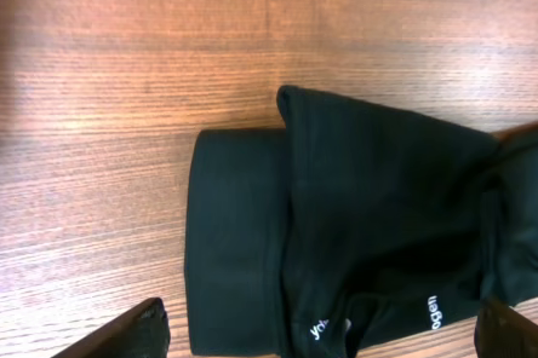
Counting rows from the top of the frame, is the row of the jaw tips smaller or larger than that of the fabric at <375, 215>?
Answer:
larger
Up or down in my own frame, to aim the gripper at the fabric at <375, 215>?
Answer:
down
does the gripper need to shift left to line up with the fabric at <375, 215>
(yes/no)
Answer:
no
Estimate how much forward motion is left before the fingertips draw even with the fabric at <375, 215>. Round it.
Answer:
7 in
